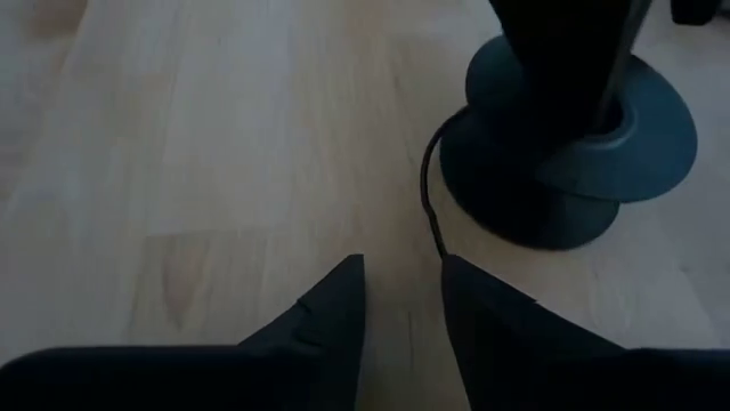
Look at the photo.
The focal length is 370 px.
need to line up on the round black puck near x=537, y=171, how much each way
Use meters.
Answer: 0.034 to the right and 0.030 up
